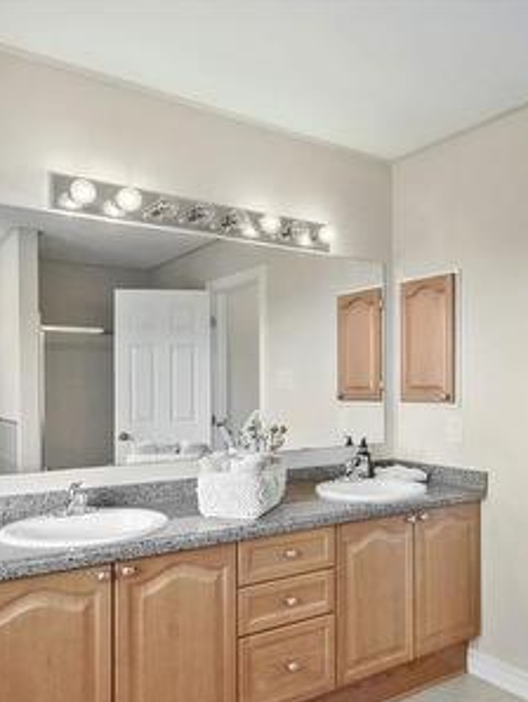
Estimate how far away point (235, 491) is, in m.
2.094
